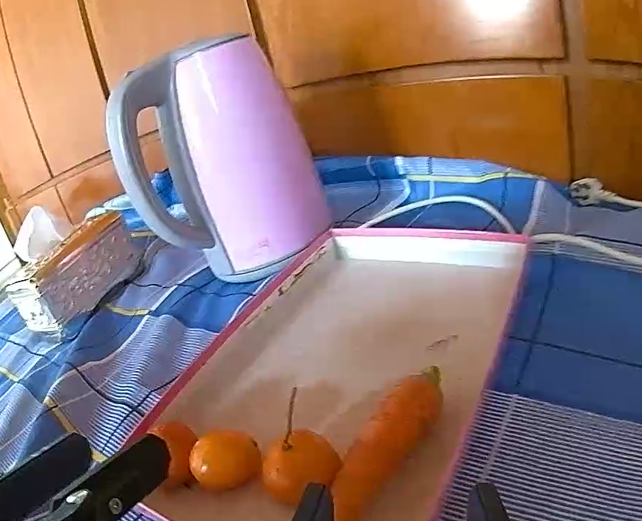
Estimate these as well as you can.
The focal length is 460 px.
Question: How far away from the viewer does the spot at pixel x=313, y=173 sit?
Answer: 460 millimetres.

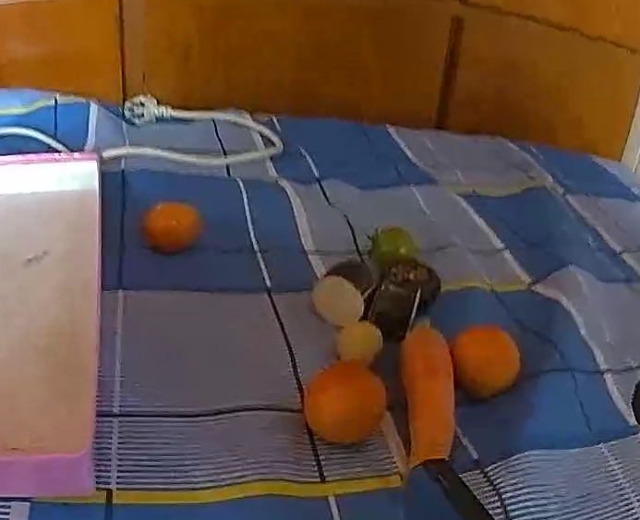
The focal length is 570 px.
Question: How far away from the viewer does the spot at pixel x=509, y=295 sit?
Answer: 404 millimetres.

